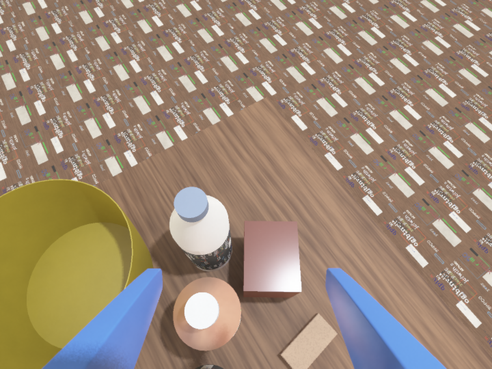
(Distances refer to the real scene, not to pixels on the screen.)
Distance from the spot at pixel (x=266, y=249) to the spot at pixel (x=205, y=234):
94 millimeters
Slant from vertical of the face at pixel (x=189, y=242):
26°
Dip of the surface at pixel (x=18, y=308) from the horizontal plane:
83°
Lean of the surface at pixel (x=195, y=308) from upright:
90°
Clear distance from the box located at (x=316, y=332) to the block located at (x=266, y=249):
37 millimeters
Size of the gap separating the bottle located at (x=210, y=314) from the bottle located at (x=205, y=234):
23 millimeters
